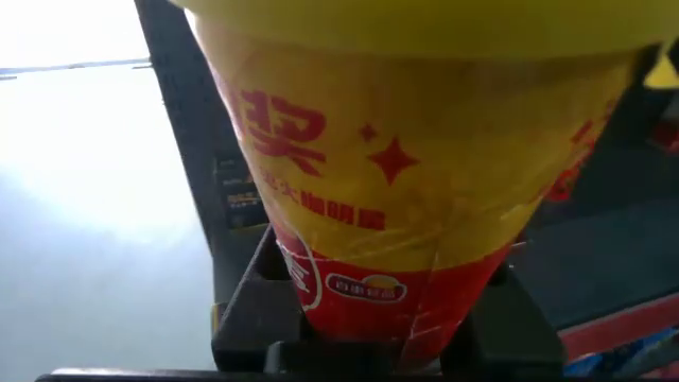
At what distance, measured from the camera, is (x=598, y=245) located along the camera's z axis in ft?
1.76

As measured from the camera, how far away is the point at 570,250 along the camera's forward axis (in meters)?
0.53
